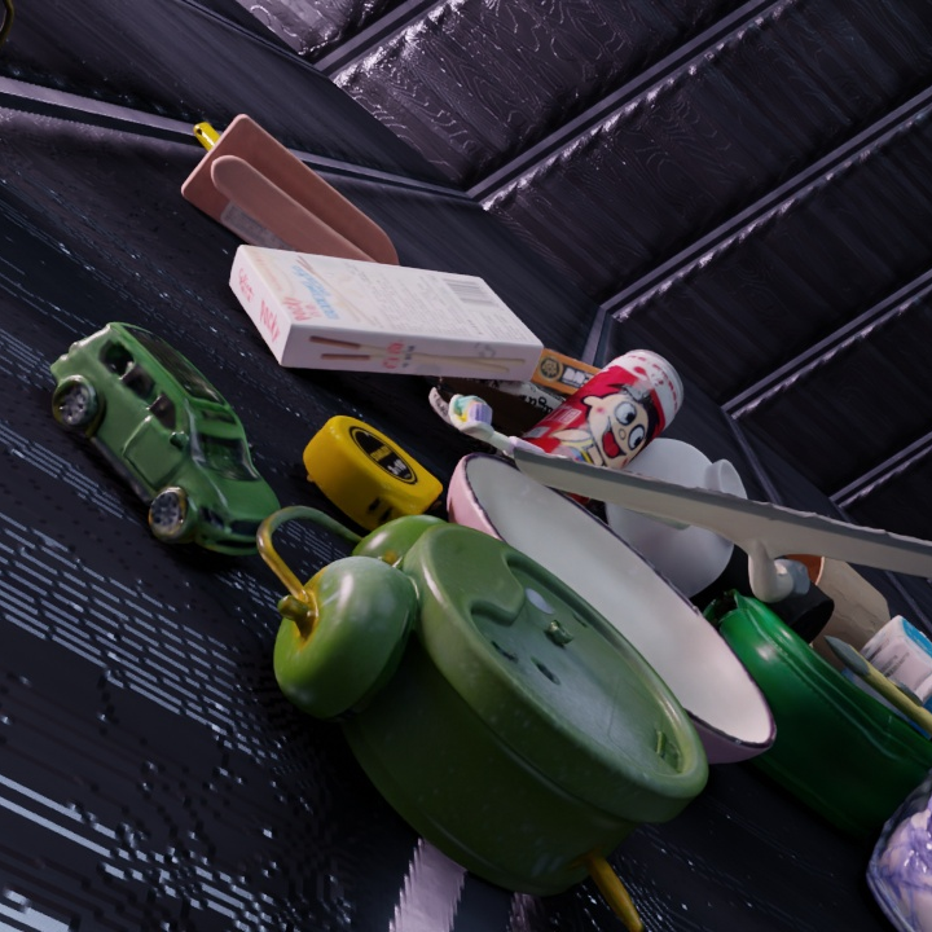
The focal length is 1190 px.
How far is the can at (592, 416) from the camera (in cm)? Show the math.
Opposite edges: (550, 454), (664, 357)
True size ~ 8.8 cm
Size in the image = sqrt((664 - 550)**2 + (454 - 357)**2) = 150 px
Depth = focal length * true size / size in the image = 1190 * 8.8 / 150 = 69.8 cm
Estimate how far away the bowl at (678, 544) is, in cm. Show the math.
Opposite edges: (626, 467), (730, 561)
True size ~ 8.9 cm
Size in the image = sqrt((730 - 626)**2 + (561 - 467)**2) = 140 px
Depth = focal length * true size / size in the image = 1190 * 8.9 / 140 = 75.7 cm
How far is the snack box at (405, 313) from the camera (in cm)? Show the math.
Opposite edges: (238, 301), (541, 343)
True size ~ 17.0 cm
Size in the image = sqrt((541 - 238)**2 + (343 - 301)**2) = 306 px
Depth = focal length * true size / size in the image = 1190 * 17.0 / 306 = 66.1 cm
